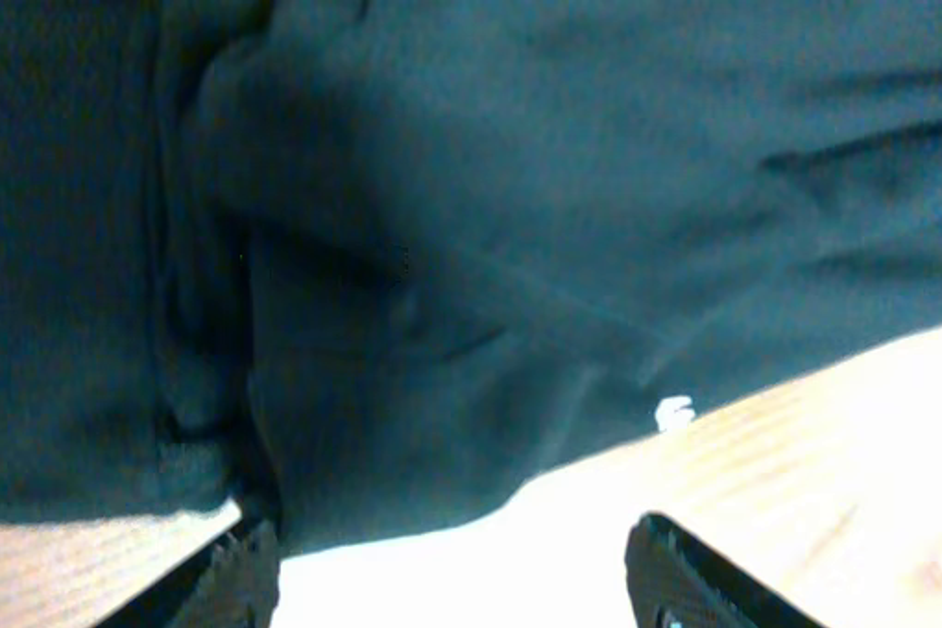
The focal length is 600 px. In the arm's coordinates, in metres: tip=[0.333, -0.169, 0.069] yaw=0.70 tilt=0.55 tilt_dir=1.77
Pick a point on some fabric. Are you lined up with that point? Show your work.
Fabric: at (322, 250)
Where the gripper would land: (375, 458)
Offset right in the picture: about -0.015 m
Offset up in the picture: about 0.057 m
Picture right, in the arm's axes = (cos(yaw), sin(yaw)) = (cos(0.70), sin(0.70)) = (0.765, 0.644)
Picture up, in the arm's axes = (-sin(yaw), cos(yaw)) = (-0.644, 0.765)
Move = offset right * picture right + offset up * picture up = -0.015 * (0.765, 0.644) + 0.057 * (-0.644, 0.765) = (-0.048, 0.034) m
Goal = tip + move = (0.333, -0.169) + (-0.048, 0.034) = (0.285, -0.135) m
Length of the move = sqrt((-0.048)^2 + 0.034^2) = 0.059 m
Lined up (within 0.02 m)? 0.059 >= 0.02, so no
